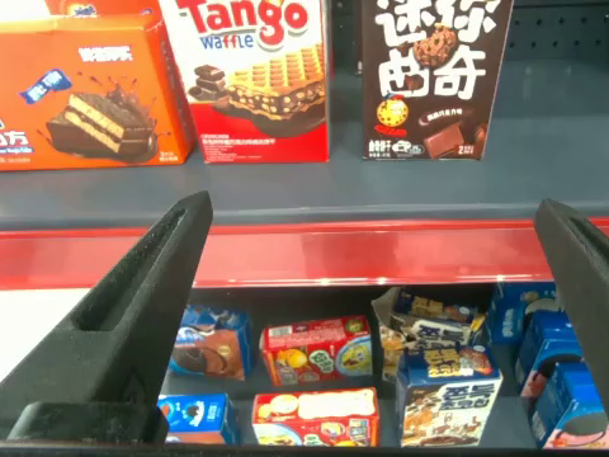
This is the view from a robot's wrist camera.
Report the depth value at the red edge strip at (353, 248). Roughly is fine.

270 millimetres

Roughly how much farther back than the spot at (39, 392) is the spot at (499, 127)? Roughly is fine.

281 millimetres

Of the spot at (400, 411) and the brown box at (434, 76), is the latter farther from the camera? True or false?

false

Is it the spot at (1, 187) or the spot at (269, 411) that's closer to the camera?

the spot at (1, 187)

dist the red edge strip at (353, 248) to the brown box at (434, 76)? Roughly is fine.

126 millimetres

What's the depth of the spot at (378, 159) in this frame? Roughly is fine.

318 millimetres

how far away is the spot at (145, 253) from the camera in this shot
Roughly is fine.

103 millimetres

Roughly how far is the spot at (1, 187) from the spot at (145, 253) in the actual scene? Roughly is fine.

295 millimetres

